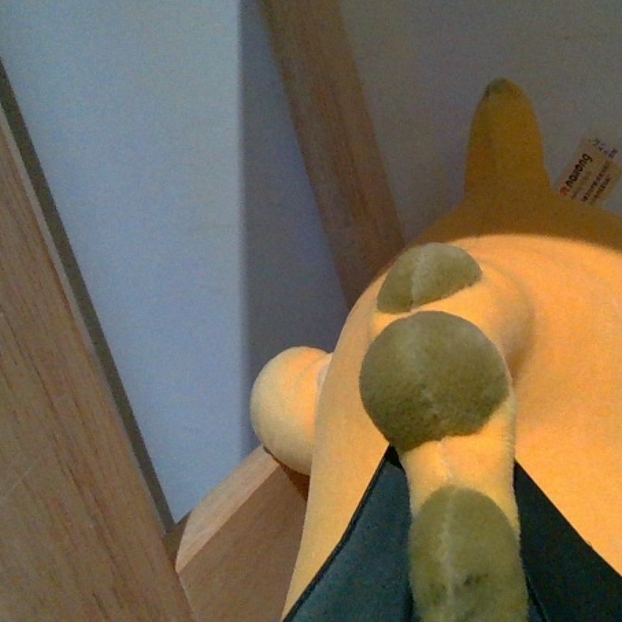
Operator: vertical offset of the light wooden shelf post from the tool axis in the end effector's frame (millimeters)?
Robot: About 4 mm up.
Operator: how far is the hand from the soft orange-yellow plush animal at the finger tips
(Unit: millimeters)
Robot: 39 mm from the fingertips.
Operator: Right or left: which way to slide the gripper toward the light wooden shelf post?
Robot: I'd say left.
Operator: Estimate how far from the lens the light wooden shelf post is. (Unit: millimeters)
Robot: About 285 mm.
